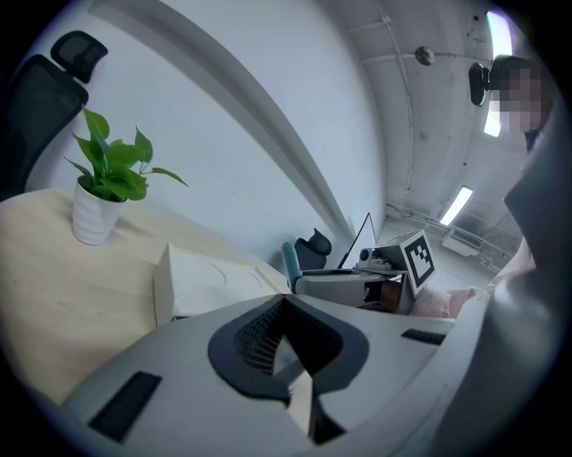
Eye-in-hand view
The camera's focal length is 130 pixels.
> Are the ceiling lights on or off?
Switched on
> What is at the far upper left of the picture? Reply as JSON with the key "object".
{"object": "office chair"}
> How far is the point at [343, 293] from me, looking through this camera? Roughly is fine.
13 centimetres.
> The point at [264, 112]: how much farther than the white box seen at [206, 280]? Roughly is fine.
44 centimetres.
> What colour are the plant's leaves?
The leaves are green.
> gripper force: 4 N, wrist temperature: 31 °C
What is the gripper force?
The gripper force is 4 N.
